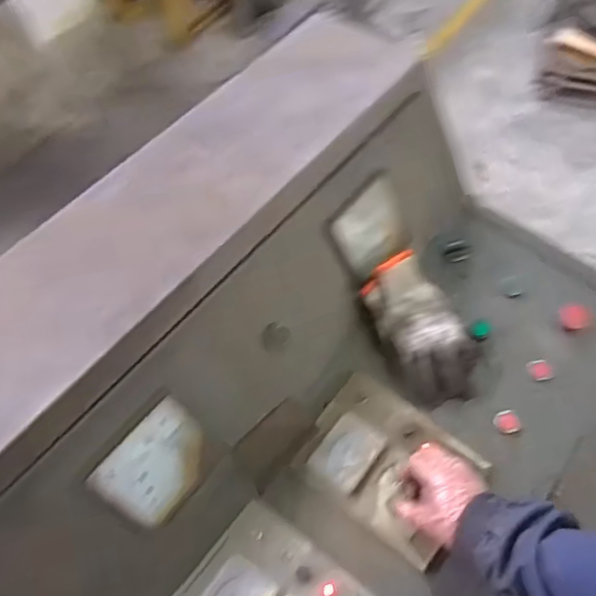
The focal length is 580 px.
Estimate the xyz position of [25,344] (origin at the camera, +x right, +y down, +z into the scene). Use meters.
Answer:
(-0.230, 0.041, 0.549)

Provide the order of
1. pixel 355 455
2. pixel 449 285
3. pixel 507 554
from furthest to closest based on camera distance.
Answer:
pixel 449 285
pixel 355 455
pixel 507 554

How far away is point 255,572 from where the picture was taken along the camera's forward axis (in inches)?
24.65

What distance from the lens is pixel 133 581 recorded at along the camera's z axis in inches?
24.43

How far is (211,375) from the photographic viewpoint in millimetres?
624

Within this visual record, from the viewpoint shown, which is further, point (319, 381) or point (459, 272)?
point (459, 272)

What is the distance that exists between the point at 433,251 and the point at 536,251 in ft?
0.54

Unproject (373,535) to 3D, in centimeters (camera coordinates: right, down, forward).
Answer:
(9.2, 27.7, 65.7)

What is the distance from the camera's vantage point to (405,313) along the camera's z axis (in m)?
0.74

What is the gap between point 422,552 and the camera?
0.66 m

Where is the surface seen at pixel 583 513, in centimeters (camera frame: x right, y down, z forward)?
(70.1, 52.8, 129.9)

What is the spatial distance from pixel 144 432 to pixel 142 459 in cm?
2.8

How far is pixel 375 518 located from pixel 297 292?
27.8 centimetres

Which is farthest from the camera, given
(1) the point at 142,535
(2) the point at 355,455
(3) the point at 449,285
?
(3) the point at 449,285

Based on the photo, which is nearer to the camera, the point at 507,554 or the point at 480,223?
the point at 507,554

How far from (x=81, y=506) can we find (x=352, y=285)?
0.39 meters

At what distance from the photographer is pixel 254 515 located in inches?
25.72

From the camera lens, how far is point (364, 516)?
0.67m

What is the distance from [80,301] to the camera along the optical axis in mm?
569

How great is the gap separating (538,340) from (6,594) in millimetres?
682

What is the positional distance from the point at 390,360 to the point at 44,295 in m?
0.42

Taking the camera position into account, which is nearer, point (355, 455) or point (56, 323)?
point (56, 323)

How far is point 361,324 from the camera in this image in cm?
77.1
